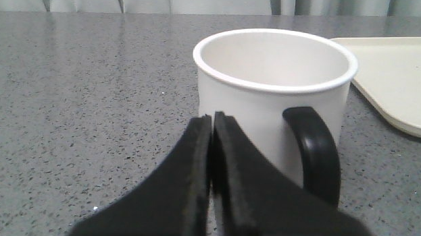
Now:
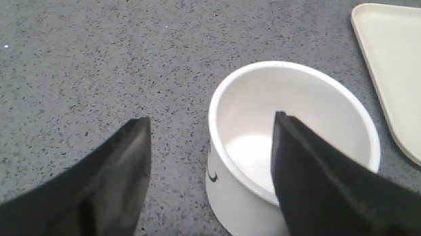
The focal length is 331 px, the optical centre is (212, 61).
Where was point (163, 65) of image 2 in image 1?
[151, 91]
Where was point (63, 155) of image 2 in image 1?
[47, 160]
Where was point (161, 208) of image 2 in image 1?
hidden
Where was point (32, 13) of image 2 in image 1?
[25, 68]
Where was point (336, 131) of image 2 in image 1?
[318, 78]
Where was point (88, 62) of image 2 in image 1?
[76, 94]
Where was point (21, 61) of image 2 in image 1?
[10, 98]
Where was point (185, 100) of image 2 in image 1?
[174, 112]
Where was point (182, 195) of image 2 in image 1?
hidden
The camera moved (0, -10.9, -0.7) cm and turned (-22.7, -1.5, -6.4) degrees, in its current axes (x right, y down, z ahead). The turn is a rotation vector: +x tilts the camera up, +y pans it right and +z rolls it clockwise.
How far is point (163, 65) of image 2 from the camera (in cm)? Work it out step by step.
Same point in image 1: (151, 91)
Lens distortion: small
Without the rotation = (151, 91) rotated by (22.7, 1.5, 6.4) degrees = (162, -50)
Disparity in y = -50 - 65 = -115 px
Pixels from centre = -50 - 61 = -111 px
Depth = (focal length * move down - pixels from centre * move ahead) / disparity = (331 * (-10.9) - (-111) * (-0.7)) / (-115) = (-3607.9 - 77.7) / (-115) = -3685.6 / (-115) = 32.0 cm
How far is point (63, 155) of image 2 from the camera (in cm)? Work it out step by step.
Same point in image 1: (47, 160)
Lens distortion: small
Without the rotation = (47, 160) rotated by (22.7, 1.5, 6.4) degrees = (60, 8)
Disparity in y = 8 - 155 = -147 px
Pixels from centre = 8 - 61 = -53 px
Depth = (focal length * move down - pixels from centre * move ahead) / disparity = (331 * (-10.9) - (-53) * (-0.7)) / (-147) = (-3607.9 - 37.1) / (-147) = -3645 / (-147) = 24.8 cm
